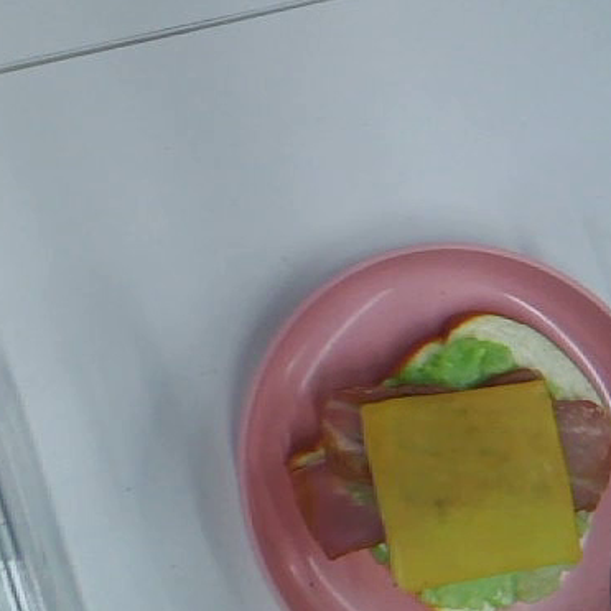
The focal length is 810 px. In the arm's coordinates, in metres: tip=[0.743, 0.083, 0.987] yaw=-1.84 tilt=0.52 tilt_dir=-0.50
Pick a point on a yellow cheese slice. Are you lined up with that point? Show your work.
Yellow cheese slice: at (466, 465)
Going straight down, the gripper lands at: (204, 477)
Gap right in the image ≈ 0.112 m
Gap up in the image ≈ 0.007 m
Image right, in the arm's axes = (cos(yaw), sin(yaw)) = (cos(-1.84), sin(-1.84)) = (-0.266, -0.964)
Image up, in the arm's axes = (-sin(yaw), cos(yaw)) = (0.964, -0.266)
Move = gap right × image right + gap up × image up = 0.112 × (-0.266, -0.964) + 0.007 × (0.964, -0.266) = (-0.023, -0.110) m
New position = tip + move = (0.743, 0.083) + (-0.023, -0.110) = (0.720, -0.027) m
Distance to move = √((-0.023)² + (-0.110)²) = 0.112 m
Lined up (within 0.02 m)? 0.112 ≥ 0.02, so no
